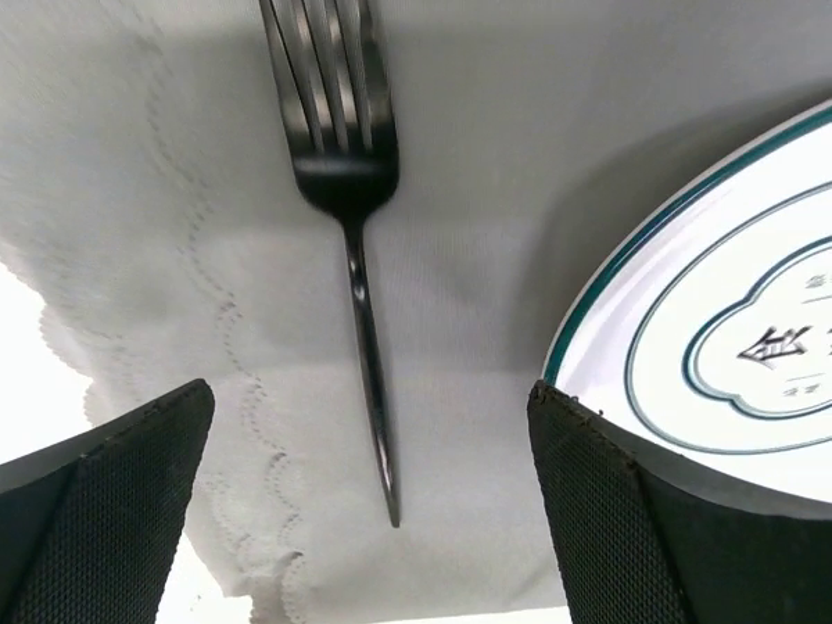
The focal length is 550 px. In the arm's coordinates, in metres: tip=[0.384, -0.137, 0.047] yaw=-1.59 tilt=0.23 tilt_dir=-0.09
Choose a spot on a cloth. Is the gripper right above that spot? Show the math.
Cloth: at (115, 135)
Spot straight below the gripper: (368, 330)
Offset right in the image: about -0.057 m
Offset up in the image: about 0.063 m
Image right, in the arm's axes = (cos(yaw), sin(yaw)) = (cos(-1.59), sin(-1.59)) = (-0.019, -1.000)
Image up, in the arm's axes = (-sin(yaw), cos(yaw)) = (1.000, -0.019)
Move = offset right * image right + offset up * image up = -0.057 * (-0.019, -1.000) + 0.063 * (1.000, -0.019) = (0.064, 0.056) m
Target = tip + move = (0.384, -0.137) + (0.064, 0.056) = (0.448, -0.081) m
Distance to move = sqrt(0.064^2 + 0.056^2) = 0.085 m
Lined up (within 0.02 m)? 0.085 >= 0.02, so no
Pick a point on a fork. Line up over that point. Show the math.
Fork: at (334, 96)
Spot straight below the gripper: (368, 330)
Offset right in the image: about -0.006 m
Offset up in the image: about 0.071 m
Image right, in the arm's axes = (cos(yaw), sin(yaw)) = (cos(-1.59), sin(-1.59)) = (-0.019, -1.000)
Image up, in the arm's axes = (-sin(yaw), cos(yaw)) = (1.000, -0.019)
Move = offset right * image right + offset up * image up = -0.006 * (-0.019, -1.000) + 0.071 * (1.000, -0.019) = (0.071, 0.005) m
Target = tip + move = (0.384, -0.137) + (0.071, 0.005) = (0.455, -0.132) m
Distance to move = sqrt(0.071^2 + 0.005^2) = 0.071 m
Lined up already (within 0.02 m)? 0.071 >= 0.02, so no
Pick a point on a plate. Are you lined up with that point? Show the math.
Plate: at (695, 339)
Spot straight below the gripper: (368, 330)
Offset right in the image: about 0.103 m
Offset up in the image: about -0.002 m
Image right, in the arm's axes = (cos(yaw), sin(yaw)) = (cos(-1.59), sin(-1.59)) = (-0.019, -1.000)
Image up, in the arm's axes = (-sin(yaw), cos(yaw)) = (1.000, -0.019)
Move = offset right * image right + offset up * image up = 0.103 * (-0.019, -1.000) + (-0.002) * (1.000, -0.019) = (-0.004, -0.103) m
Target = tip + move = (0.384, -0.137) + (-0.004, -0.103) = (0.380, -0.240) m
Distance to move = sqrt((-0.004)^2 + (-0.103)^2) = 0.103 m
Lined up (within 0.02 m)? 0.103 >= 0.02, so no
